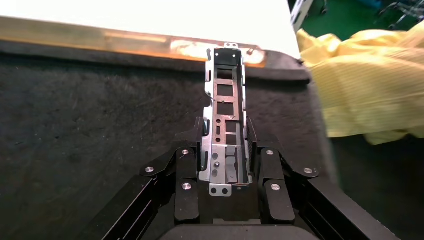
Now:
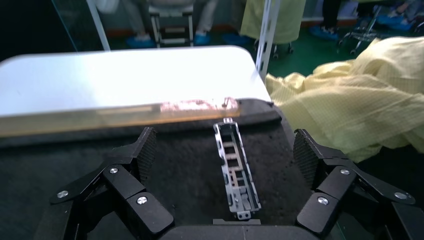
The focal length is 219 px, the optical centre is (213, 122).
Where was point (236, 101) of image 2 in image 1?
[263, 51]
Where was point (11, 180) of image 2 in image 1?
[2, 90]
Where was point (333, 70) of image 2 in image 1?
[377, 39]
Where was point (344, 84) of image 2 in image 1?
[390, 56]
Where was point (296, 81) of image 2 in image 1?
[330, 43]
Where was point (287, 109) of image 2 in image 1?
[315, 72]
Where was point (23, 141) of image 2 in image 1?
[17, 50]
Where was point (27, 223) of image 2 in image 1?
[18, 139]
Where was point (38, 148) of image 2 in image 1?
[34, 61]
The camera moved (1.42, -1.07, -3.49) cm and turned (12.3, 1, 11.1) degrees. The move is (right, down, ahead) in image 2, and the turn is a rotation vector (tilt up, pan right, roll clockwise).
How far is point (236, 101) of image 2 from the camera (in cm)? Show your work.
Same point in image 1: (263, 51)
Lens distortion: small
Corrected for the turn = (263, 51) rotated by (-12.3, -1, -11.1) degrees = (247, 93)
Disparity in x = 247 - 236 = 11 px
Pixels from centre = 247 - 213 = 34 px
Depth = (focal length * move right - pixels from centre * move ahead) / disparity = (219 * 1.42 - 34 * (-3.49)) / 11 = (310.98 - (-118.66)) / 11 = 429.64 / 11 = 39.1 cm
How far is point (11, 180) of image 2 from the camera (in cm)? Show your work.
Same point in image 1: (2, 90)
Lens distortion: small
Corrected for the turn = (2, 90) rotated by (-12.3, -1, -11.1) degrees = (-6, 180)
Disparity in x = -6 - 11 = -17 px
Pixels from centre = -6 - 213 = -219 px
Depth = (focal length * move right - pixels from centre * move ahead) / disparity = (219 * 1.42 - (-219) * (-3.49)) / (-17) = (310.98 - 764.31) / (-17) = -453.33 / (-17) = 26.7 cm
